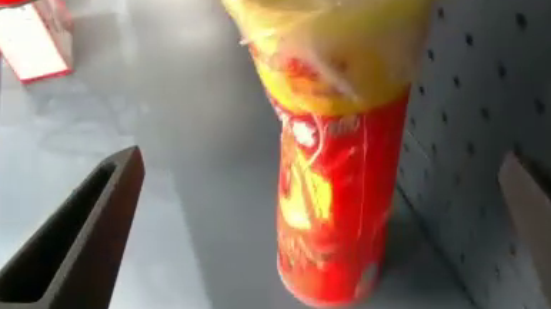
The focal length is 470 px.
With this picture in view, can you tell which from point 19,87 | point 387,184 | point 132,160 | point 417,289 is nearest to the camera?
point 132,160

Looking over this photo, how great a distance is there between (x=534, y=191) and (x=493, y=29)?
0.391ft

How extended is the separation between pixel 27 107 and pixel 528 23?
39.9 centimetres

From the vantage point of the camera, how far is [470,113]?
0.232m

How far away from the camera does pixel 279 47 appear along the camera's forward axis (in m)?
0.137

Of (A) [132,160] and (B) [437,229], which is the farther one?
(B) [437,229]

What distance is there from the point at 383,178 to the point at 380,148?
22mm

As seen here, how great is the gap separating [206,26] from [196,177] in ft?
0.623

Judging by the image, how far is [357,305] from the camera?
29.3cm

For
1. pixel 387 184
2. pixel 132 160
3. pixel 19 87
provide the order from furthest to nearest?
pixel 19 87 > pixel 387 184 > pixel 132 160

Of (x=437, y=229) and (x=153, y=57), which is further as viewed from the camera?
(x=153, y=57)

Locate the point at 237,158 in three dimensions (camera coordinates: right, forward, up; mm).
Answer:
(-30, 372, -4)

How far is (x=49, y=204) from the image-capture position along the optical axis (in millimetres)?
351

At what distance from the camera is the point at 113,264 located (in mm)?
103

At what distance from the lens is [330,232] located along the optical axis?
0.694 feet

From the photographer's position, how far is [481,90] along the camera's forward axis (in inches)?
8.59

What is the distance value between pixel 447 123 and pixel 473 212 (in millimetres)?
52

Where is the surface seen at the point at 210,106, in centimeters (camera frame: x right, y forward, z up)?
(-5.6, 41.0, 4.2)

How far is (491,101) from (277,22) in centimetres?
13.0

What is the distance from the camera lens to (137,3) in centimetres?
52.0

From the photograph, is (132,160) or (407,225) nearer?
(132,160)

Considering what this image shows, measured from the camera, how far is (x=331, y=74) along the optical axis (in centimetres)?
14.1

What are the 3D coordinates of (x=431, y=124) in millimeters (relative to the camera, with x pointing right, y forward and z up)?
(92, 271, 17)
